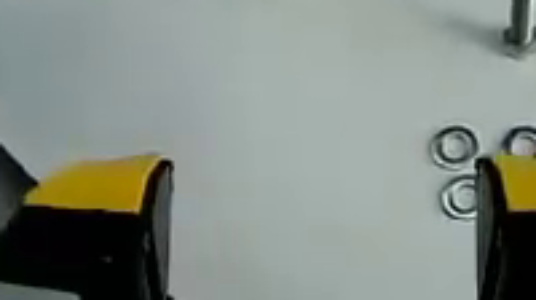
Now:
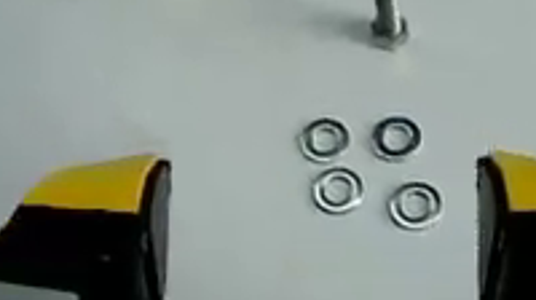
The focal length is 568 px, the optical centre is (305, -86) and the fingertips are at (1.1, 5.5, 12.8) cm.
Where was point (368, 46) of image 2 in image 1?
[498, 55]
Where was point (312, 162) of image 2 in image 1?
[442, 168]
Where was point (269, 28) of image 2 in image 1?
[399, 34]
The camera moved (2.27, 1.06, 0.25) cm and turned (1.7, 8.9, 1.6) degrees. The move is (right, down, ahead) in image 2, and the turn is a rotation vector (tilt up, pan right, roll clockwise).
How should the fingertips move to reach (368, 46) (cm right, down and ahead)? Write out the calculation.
Same point in image 1: (498, 55)
Lens distortion: too large to triangulate
Estimated depth ≈ 24.7 cm
Right of the camera ≈ 2.8 cm
Down from the camera ≈ 5.9 cm
From the fingertips = (right, down, depth) - fingertips = (2.8, 5.9, 24.7) - (1.1, 5.5, 12.8) = (1.7, 0.4, 11.9) cm
Between the fingers? no
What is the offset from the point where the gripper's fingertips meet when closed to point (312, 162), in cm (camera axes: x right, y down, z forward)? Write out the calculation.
Same point in image 1: (442, 168)
Lens distortion: too large to triangulate
Estimated depth ≈ 21.4 cm
Right of the camera ≈ 0.3 cm
Down from the camera ≈ 10.0 cm
From the fingertips = (right, down, depth) - fingertips = (0.3, 10.0, 21.4) - (1.1, 5.5, 12.8) = (-0.8, 4.5, 8.6) cm
Between the fingers? no
